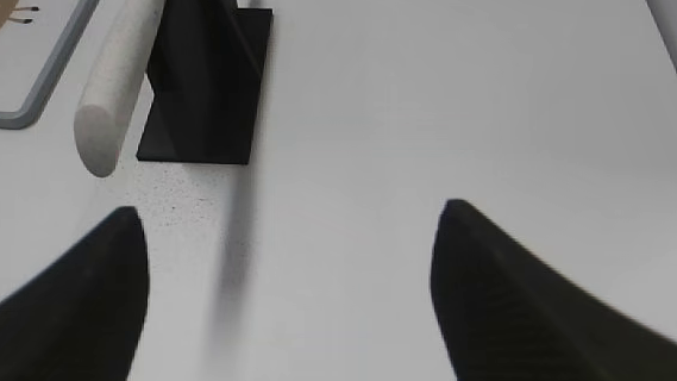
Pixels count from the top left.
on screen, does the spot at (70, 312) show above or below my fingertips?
below
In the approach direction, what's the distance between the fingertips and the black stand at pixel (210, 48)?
28.4 cm
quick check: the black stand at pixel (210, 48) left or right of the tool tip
left
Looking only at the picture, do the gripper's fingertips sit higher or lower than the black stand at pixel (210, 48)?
lower
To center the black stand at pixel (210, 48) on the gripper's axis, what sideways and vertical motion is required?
left by 5.1 cm, down by 4.1 cm
